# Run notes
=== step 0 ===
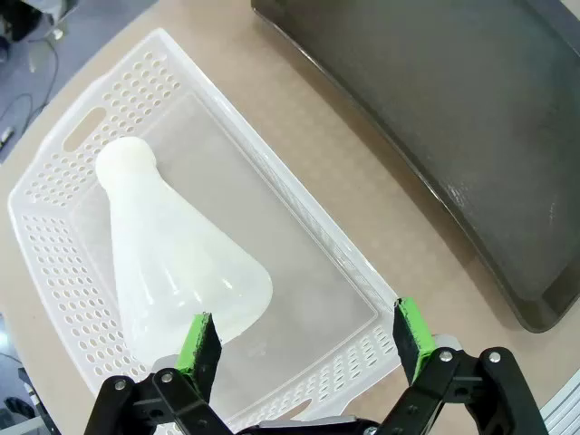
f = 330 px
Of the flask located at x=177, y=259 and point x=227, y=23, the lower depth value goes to the flask located at x=177, y=259.
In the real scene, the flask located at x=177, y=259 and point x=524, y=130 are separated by 287 mm, point to point.
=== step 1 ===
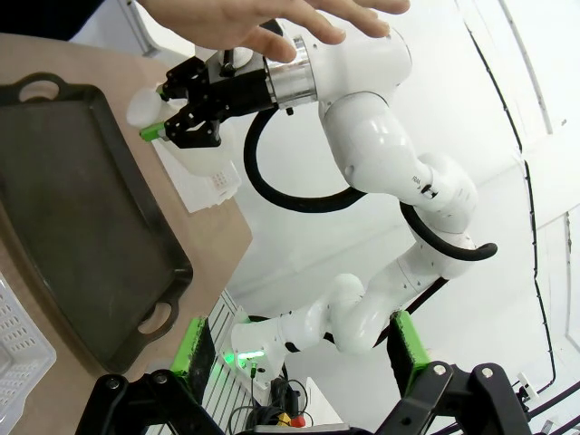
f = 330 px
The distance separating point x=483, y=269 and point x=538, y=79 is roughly 1126 mm.
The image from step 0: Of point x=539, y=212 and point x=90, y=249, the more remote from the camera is point x=90, y=249.
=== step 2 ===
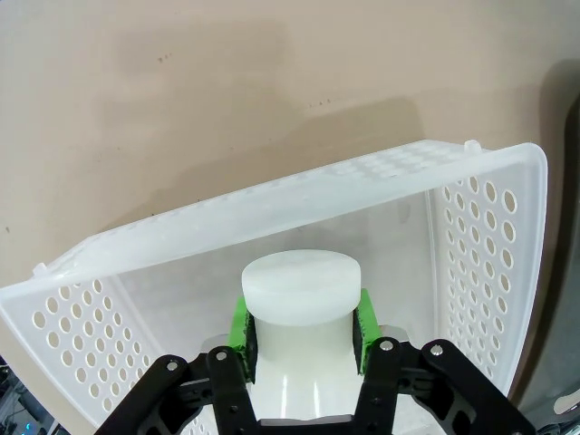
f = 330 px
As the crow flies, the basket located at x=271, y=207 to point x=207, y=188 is 84 mm.
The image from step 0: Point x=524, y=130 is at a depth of 225 mm.
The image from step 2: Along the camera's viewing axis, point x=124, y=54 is 127 mm out.
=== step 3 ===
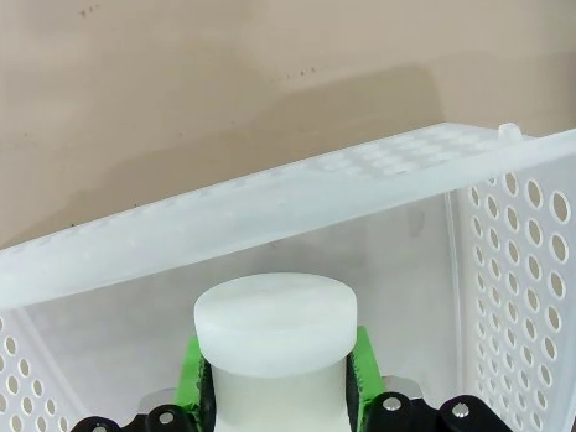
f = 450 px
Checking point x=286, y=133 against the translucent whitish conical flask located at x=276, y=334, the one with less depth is the translucent whitish conical flask located at x=276, y=334.
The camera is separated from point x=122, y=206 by 156 mm.
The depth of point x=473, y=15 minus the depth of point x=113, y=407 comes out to -45 mm.
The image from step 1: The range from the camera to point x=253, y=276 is 1797 mm.
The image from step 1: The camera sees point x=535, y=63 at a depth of 1264 mm.
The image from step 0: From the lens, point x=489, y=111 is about 231 mm away.
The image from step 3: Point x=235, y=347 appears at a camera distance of 125 mm.
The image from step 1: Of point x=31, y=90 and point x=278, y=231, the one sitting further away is point x=278, y=231.
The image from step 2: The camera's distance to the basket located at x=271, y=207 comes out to 82 mm.
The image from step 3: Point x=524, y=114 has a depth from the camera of 157 mm.
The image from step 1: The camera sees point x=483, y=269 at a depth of 1652 mm.
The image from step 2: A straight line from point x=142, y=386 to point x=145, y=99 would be 121 mm long.
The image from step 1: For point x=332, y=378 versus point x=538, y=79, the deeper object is point x=332, y=378.
